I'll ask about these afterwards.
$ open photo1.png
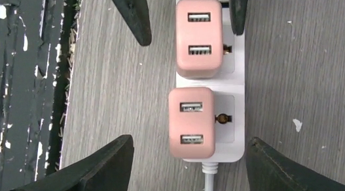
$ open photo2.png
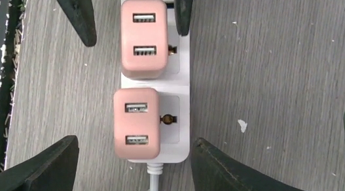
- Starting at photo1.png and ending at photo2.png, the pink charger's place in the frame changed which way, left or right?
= left
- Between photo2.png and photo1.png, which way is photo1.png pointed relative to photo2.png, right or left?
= left
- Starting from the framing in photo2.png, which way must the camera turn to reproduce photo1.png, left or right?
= left
